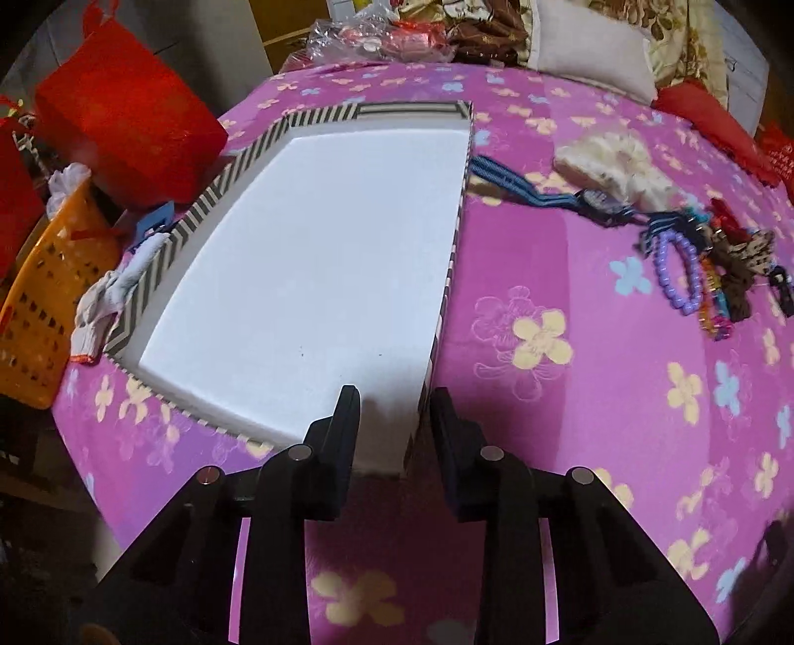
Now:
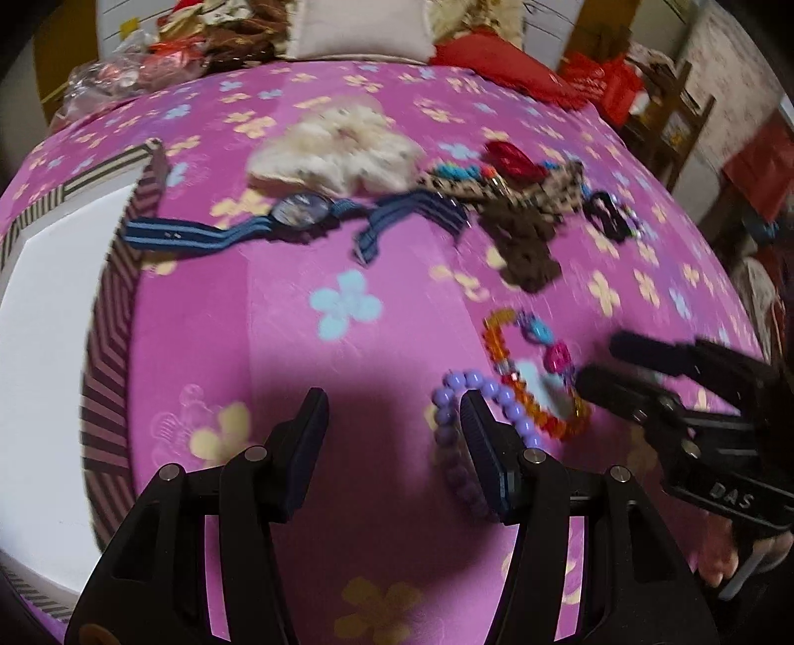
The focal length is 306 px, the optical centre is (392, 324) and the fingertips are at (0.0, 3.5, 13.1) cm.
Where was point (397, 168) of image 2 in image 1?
[661, 197]
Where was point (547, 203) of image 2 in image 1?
[748, 259]
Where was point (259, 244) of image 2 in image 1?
[571, 214]
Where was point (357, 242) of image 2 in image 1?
[642, 239]
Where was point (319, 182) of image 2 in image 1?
[612, 186]
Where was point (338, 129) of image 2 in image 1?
[618, 152]
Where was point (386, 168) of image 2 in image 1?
[655, 194]
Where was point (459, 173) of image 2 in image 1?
[698, 216]
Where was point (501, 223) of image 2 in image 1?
[723, 261]
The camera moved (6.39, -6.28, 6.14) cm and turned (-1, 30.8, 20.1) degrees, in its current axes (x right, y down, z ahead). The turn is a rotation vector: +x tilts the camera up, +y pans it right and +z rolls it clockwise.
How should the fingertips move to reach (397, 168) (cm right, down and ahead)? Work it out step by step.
Match in image 1: (661, 197)
Lens distortion: too large to triangulate
Estimated depth ~ 18.8 cm
Right of the camera ~ 0.3 cm
Down from the camera ~ -10.6 cm
From the fingertips = (right, down, depth) - fingertips = (0.3, -10.6, 18.8) - (0.0, 3.5, 13.1) = (0.3, -14.1, 5.7) cm
Would closing now pinch that exact spot? no
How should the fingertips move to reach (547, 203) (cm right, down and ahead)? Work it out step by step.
Match in image 1: (748, 259)
Lens distortion: too large to triangulate
Estimated depth ~ 21.1 cm
Right of the camera ~ 12.5 cm
Down from the camera ~ -9.8 cm
From the fingertips = (right, down, depth) - fingertips = (12.5, -9.8, 21.1) - (0.0, 3.5, 13.1) = (12.5, -13.3, 8.0) cm
Would closing now pinch that exact spot? no
